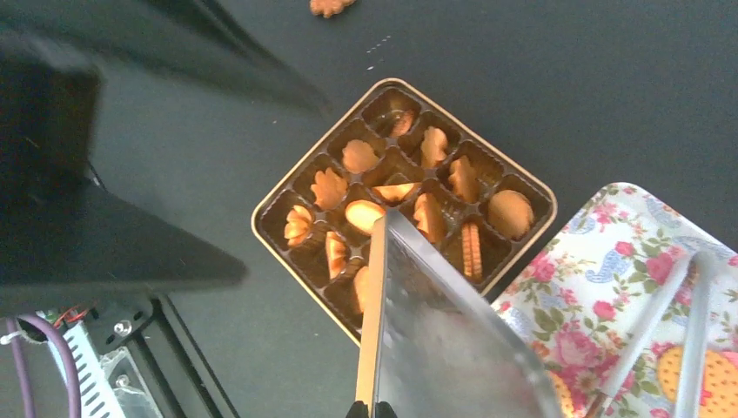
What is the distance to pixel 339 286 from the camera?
0.307m

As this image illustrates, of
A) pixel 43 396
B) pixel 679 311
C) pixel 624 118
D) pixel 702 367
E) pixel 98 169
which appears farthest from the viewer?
pixel 98 169

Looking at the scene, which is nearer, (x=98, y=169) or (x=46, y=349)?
(x=46, y=349)

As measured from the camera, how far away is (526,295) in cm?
31.0

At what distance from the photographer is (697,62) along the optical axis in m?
0.335

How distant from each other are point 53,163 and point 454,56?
34.8 centimetres

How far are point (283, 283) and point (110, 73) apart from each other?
0.359m

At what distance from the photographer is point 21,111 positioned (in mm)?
123

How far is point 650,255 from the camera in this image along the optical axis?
300mm

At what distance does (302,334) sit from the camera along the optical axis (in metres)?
0.339

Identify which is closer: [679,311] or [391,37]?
[679,311]

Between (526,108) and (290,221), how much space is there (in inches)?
9.51

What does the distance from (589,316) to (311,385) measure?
0.774 feet

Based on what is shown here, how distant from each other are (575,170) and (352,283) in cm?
21.9

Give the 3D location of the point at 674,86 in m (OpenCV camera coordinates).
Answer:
(0.276, -0.110, 0.333)

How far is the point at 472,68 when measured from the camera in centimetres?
37.4

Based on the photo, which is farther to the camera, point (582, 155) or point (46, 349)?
point (46, 349)

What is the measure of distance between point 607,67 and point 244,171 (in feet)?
1.204

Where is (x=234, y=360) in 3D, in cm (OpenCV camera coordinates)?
(-12.0, 13.8, 34.4)

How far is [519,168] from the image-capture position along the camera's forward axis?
281 millimetres

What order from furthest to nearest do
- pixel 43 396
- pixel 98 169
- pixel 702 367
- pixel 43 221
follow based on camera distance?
pixel 98 169 > pixel 43 396 > pixel 702 367 > pixel 43 221

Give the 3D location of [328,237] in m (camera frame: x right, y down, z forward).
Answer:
(-0.031, 0.023, 0.322)

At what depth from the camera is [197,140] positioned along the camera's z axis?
0.415m
